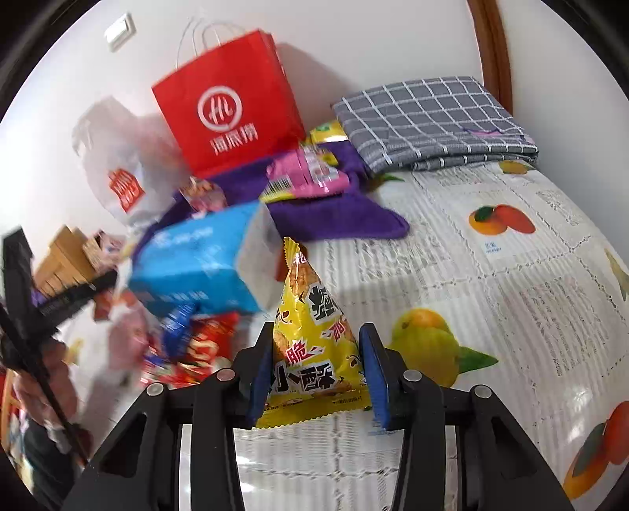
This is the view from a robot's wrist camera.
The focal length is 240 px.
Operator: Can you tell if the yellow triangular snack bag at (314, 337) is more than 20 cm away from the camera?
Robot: No
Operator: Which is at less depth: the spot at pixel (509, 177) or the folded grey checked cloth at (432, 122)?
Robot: The spot at pixel (509, 177)
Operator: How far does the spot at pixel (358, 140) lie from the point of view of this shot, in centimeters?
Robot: Around 31.7 cm
